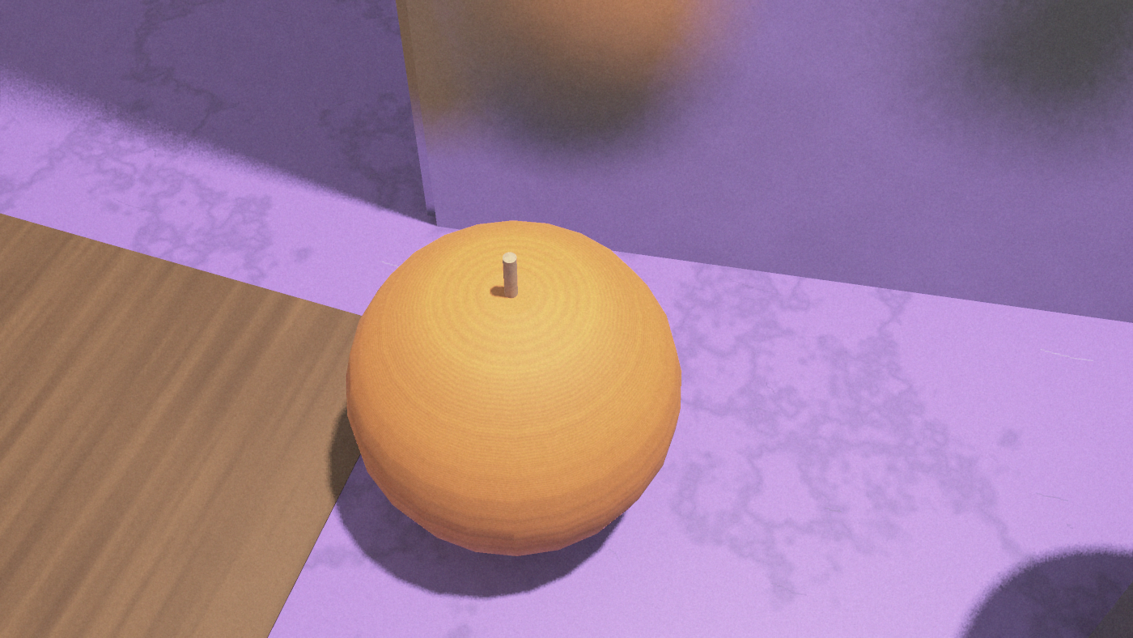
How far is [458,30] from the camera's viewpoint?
0.210 meters

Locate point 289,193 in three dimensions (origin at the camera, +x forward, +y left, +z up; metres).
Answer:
(0.272, 0.081, 0.036)

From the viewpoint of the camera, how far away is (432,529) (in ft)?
0.597

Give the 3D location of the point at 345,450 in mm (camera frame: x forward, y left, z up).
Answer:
(223, 53, -32)

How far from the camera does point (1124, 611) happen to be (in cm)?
17.2

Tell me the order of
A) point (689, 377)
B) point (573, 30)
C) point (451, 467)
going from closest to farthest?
1. point (451, 467)
2. point (573, 30)
3. point (689, 377)

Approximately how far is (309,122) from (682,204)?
0.406 ft

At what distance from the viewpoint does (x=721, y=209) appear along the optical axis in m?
0.242

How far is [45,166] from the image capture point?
27.7cm

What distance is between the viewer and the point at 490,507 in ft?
0.557

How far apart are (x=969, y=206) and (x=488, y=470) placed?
139 millimetres

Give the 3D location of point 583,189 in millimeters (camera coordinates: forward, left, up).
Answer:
(244, -5, 34)

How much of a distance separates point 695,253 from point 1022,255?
0.272ft

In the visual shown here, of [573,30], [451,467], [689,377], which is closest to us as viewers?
[451,467]

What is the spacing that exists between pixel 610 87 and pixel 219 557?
0.138m

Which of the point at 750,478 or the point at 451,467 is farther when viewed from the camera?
the point at 750,478

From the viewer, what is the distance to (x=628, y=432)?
0.565 ft

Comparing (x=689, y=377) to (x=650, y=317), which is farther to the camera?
(x=689, y=377)

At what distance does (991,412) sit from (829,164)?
0.246 feet

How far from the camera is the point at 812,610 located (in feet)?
0.668

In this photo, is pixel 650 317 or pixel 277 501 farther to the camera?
pixel 277 501

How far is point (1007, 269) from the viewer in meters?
0.242

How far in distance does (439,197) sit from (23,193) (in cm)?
12.3
